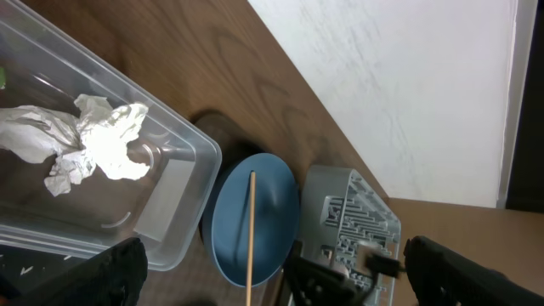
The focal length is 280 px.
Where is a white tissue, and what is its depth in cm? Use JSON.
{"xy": [42, 132], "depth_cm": 22.3}
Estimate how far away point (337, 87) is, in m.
0.608
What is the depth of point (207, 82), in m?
0.402
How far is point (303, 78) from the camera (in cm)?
61.2
